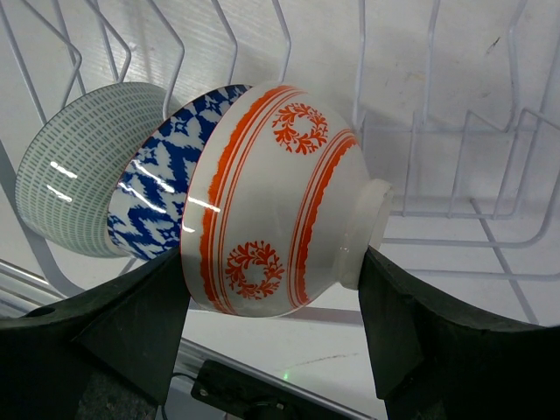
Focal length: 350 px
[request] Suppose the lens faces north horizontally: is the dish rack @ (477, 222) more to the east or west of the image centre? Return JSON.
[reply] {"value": "east"}
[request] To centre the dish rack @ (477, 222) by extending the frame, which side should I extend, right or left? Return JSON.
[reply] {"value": "right"}
